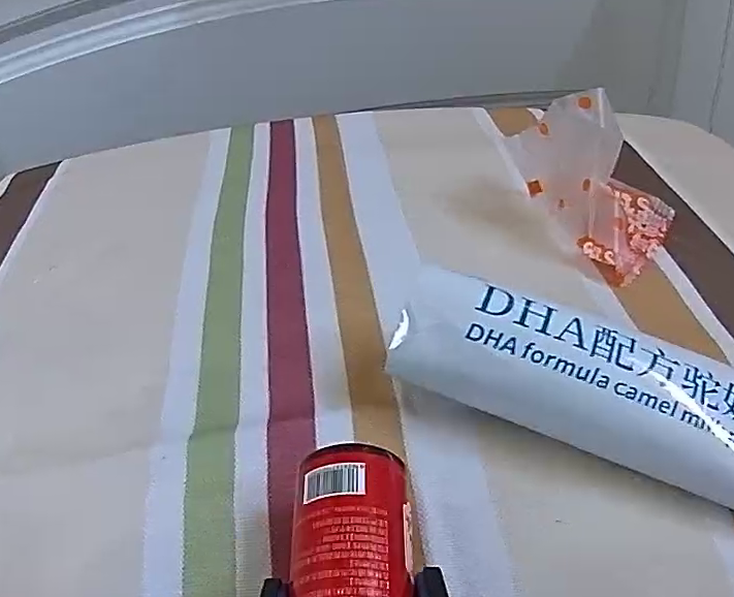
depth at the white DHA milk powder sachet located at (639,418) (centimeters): 12.8
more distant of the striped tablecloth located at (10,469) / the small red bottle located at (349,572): striped tablecloth
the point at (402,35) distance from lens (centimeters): 55.0
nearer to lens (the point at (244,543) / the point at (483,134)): point at (244,543)
